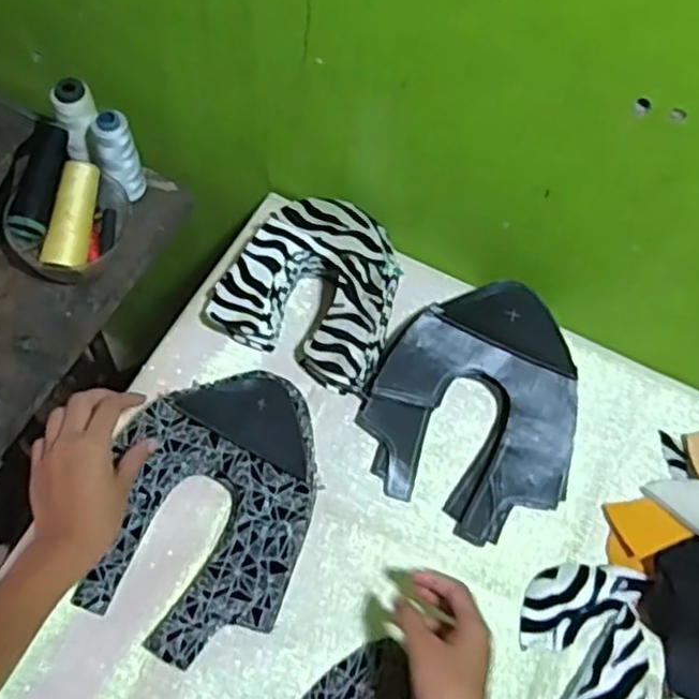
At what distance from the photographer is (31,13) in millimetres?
752

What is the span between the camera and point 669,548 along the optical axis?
66.4cm

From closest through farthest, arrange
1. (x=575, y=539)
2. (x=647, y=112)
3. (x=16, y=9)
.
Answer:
(x=647, y=112) → (x=575, y=539) → (x=16, y=9)

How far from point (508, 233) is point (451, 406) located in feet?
0.57

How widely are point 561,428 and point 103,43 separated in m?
0.60

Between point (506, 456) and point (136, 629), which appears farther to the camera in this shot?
point (506, 456)

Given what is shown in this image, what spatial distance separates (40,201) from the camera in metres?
0.69

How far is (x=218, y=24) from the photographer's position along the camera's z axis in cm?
64.1

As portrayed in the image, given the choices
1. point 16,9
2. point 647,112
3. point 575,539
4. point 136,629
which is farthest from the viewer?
point 16,9

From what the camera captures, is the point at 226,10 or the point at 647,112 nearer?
the point at 647,112

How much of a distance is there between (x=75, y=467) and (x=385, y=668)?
0.973 feet

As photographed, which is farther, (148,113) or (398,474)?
(148,113)

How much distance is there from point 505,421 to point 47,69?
2.139 ft

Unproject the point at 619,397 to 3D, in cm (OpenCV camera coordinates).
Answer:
(26.2, 4.4, 73.4)

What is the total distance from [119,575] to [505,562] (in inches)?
12.96

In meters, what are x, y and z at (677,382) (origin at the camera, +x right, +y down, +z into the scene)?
(0.323, 0.030, 0.745)

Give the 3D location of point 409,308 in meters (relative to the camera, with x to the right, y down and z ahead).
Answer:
(0.060, -0.044, 0.757)

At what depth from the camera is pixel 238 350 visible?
711 millimetres

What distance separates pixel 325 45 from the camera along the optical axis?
1.982ft

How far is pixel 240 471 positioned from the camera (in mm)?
635

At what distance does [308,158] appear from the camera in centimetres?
74.1

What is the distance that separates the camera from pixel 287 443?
25.18 inches

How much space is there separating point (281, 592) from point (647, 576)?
0.31m
